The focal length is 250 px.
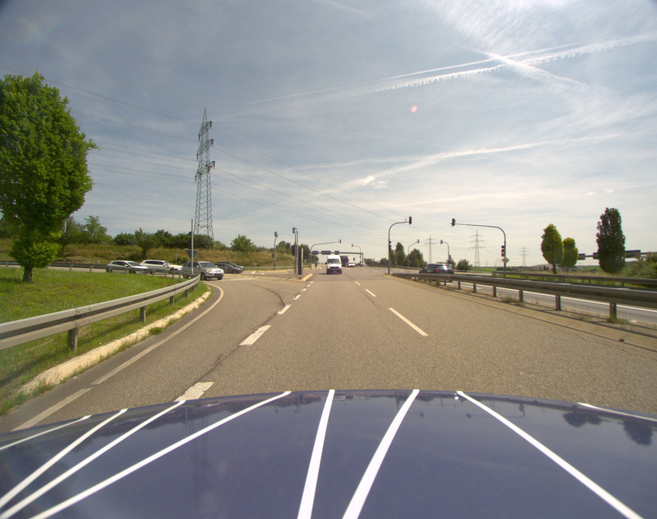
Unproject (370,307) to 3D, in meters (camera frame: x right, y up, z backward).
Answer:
(1.50, -1.74, -8.90)

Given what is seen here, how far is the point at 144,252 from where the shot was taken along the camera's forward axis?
1992 inches

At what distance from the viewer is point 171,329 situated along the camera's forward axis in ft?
20.5

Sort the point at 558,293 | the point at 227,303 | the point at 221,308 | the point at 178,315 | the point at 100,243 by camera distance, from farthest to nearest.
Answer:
1. the point at 100,243
2. the point at 227,303
3. the point at 221,308
4. the point at 178,315
5. the point at 558,293

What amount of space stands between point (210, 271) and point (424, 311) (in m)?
19.0

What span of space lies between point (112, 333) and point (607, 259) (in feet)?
192

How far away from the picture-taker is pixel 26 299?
26.0 ft

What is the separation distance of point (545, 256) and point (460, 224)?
364 inches

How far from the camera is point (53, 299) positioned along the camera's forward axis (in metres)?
8.72

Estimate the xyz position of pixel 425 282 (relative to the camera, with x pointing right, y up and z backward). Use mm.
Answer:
(6297, -1470, -15980)

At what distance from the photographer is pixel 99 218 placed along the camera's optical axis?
177 feet

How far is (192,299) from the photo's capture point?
10056 mm

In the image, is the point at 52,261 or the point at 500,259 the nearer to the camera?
the point at 52,261

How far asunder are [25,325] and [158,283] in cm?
1336

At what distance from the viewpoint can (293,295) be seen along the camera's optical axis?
43.0ft

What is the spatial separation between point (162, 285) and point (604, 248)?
2324 inches

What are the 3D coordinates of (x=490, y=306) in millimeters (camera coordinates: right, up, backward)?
(5445, -1596, -8248)

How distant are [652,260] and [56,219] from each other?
40230mm

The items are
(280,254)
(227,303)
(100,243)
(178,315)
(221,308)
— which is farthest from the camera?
(280,254)

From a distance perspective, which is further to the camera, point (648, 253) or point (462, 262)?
point (462, 262)

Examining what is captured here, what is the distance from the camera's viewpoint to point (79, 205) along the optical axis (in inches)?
401

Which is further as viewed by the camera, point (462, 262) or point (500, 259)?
point (462, 262)

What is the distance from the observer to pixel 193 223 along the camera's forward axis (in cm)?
1699
